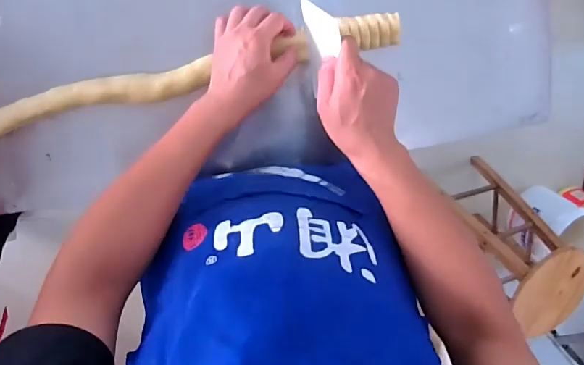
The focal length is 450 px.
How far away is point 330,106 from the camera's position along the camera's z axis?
47.8 cm

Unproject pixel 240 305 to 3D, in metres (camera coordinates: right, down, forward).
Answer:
(-0.038, 0.093, 0.329)

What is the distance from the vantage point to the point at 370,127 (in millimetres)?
475

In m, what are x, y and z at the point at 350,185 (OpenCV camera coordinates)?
(0.073, 0.004, 0.560)

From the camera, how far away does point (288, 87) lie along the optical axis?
71.7cm

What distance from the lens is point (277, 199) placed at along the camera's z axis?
483mm

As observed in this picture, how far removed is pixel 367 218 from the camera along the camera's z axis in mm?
499

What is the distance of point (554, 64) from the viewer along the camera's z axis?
1657mm

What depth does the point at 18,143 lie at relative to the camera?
561mm

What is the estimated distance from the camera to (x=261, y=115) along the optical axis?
703 millimetres

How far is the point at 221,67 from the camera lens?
507mm

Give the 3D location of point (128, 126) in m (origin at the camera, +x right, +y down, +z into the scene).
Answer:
(-0.224, -0.074, 0.581)
